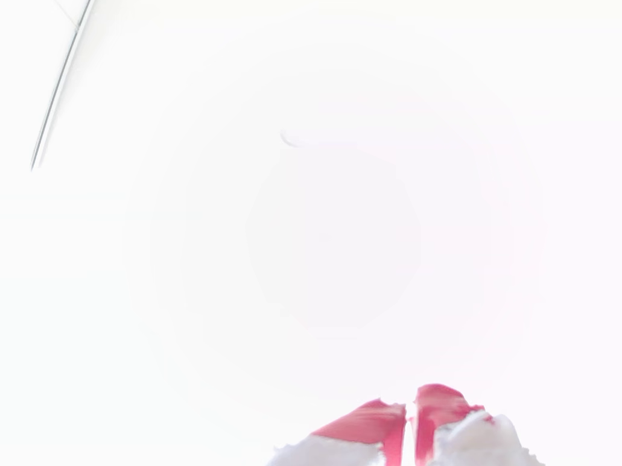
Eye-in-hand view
Could you work out the distance between the surface at <300, 289> and the surface at <32, 326>? -> Approx. 7.8 centimeters
Could you work out the distance between the surface at <530, 154> and the surface at <184, 210>? -> Approx. 9.8 centimeters
Could you work out the distance between the surface at <163, 36> and the surface at <126, 114>? -> Approx. 2.7 centimeters
